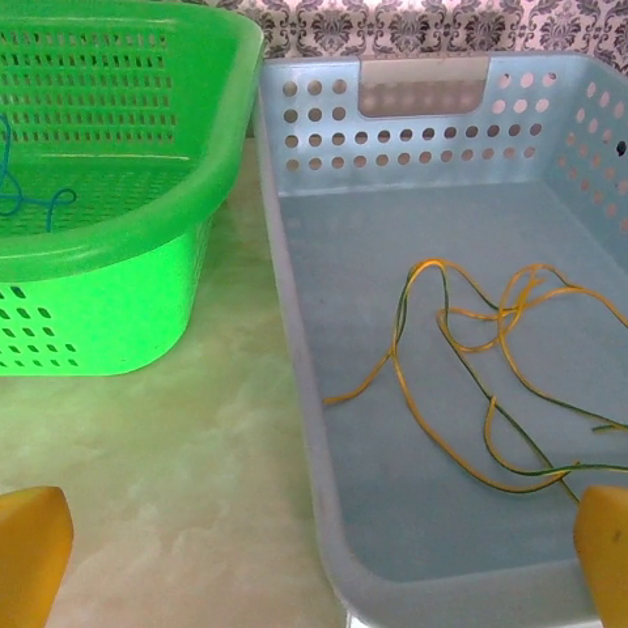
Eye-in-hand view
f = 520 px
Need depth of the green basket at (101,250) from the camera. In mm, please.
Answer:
146 millimetres
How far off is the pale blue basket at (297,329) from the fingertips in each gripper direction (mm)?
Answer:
7 millimetres to the left, then 10 millimetres up, then 54 millimetres forward
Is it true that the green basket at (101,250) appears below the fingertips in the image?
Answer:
no
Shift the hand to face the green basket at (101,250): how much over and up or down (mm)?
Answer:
63 millimetres to the left, then 26 millimetres up
